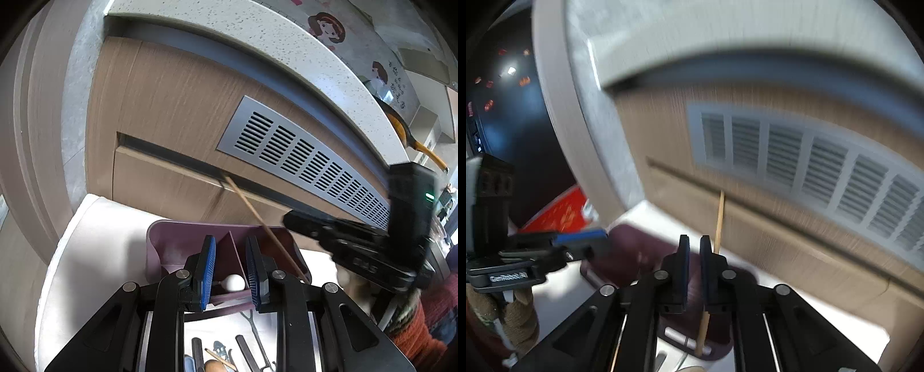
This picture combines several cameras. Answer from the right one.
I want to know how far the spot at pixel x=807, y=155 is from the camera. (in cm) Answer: 10.9
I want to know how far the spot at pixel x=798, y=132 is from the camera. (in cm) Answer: 10.5
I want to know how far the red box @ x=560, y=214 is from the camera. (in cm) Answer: 122.9
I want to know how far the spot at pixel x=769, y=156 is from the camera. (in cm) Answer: 13.6
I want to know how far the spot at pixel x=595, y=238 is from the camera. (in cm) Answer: 12.5
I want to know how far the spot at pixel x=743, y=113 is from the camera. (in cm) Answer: 13.0
